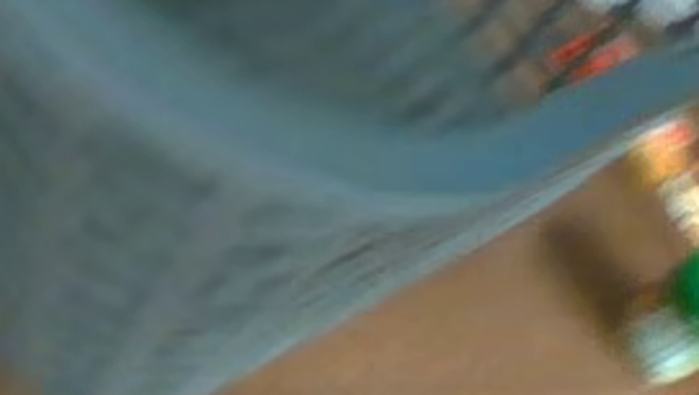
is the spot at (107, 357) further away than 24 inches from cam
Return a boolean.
False
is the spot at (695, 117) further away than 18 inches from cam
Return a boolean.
True
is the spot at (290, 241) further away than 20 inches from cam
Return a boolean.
False
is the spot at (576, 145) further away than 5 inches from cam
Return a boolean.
True
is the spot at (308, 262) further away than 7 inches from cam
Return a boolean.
True
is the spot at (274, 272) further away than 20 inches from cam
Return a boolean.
False
